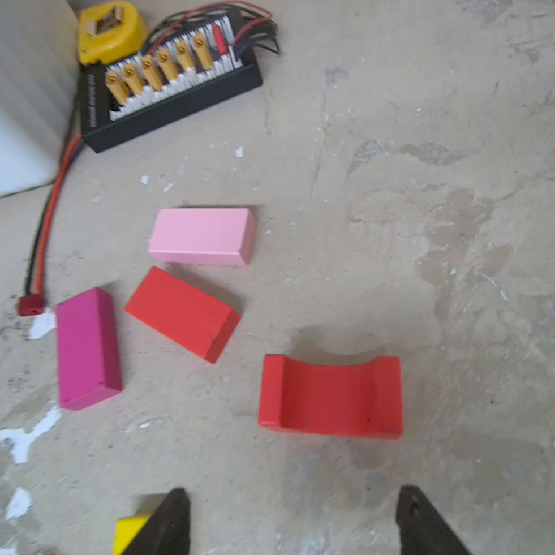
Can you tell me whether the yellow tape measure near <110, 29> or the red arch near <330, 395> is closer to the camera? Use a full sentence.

The nearer to the camera, of the yellow tape measure near <110, 29> and the red arch near <330, 395>, is the red arch.

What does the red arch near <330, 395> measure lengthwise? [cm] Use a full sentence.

The longest visible dimension of the red arch near <330, 395> is 6 cm.

